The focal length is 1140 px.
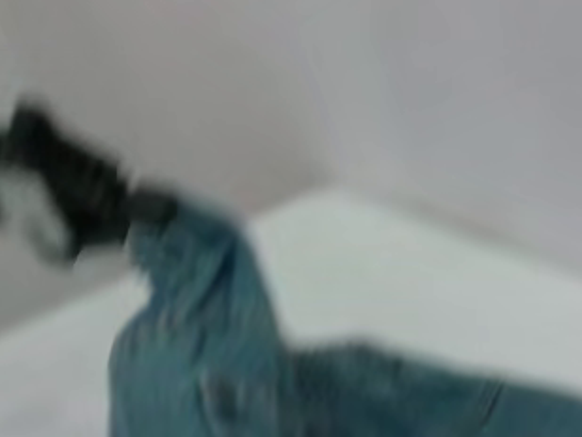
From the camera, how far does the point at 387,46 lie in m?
0.801

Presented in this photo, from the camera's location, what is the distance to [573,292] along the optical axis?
2.303 ft

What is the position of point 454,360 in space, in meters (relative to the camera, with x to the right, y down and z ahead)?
(0.097, 0.084, 0.669)

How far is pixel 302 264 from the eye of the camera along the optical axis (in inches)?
34.47

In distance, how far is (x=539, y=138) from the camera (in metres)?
0.710

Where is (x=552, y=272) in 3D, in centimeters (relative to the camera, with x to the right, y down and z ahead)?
(17.0, 3.5, 73.8)

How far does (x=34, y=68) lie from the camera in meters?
1.308

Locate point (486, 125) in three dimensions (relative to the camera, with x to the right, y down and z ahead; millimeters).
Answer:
(128, -61, 748)

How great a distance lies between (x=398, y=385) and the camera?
25.17 inches

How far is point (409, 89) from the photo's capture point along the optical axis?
0.804m

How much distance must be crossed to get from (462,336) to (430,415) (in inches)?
3.96

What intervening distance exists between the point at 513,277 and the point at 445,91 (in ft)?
0.439

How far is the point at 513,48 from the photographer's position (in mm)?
691

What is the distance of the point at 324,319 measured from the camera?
77.6 cm

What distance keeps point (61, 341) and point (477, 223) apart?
0.334m
